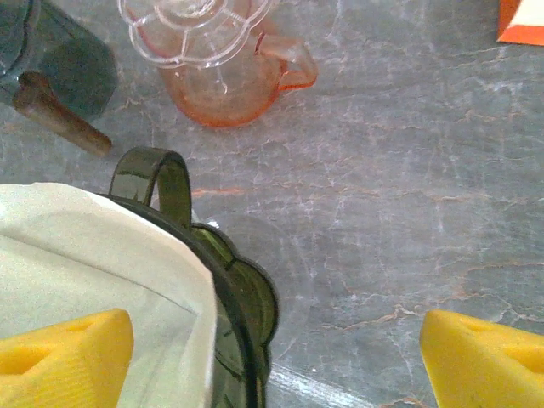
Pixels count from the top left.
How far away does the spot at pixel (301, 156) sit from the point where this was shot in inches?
About 11 inches.
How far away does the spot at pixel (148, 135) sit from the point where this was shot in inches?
About 12 inches.
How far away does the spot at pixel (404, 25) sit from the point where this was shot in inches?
About 11 inches.
